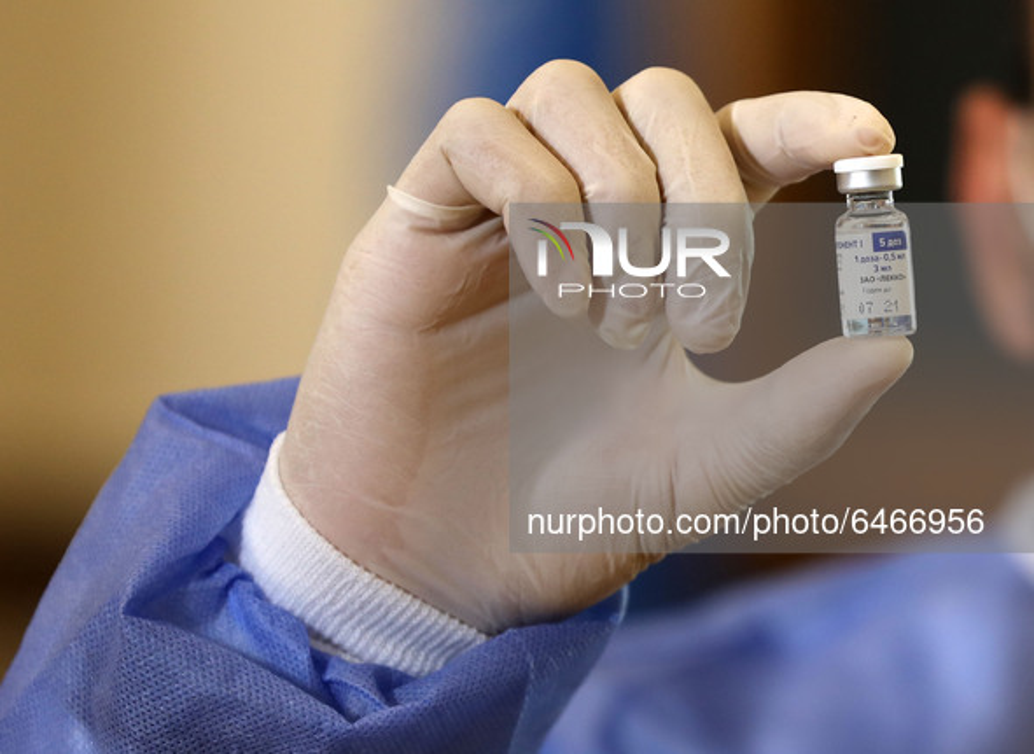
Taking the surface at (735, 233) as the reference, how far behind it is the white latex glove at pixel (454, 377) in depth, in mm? Looks like 54 millimetres.
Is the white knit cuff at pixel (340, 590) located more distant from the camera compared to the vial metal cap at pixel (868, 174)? Yes.
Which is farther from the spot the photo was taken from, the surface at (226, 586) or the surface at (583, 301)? The surface at (226, 586).
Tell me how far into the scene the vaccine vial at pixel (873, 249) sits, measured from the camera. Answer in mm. It's about 314 millimetres away.
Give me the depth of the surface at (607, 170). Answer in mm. The surface at (607, 170) sits about 315 millimetres away.
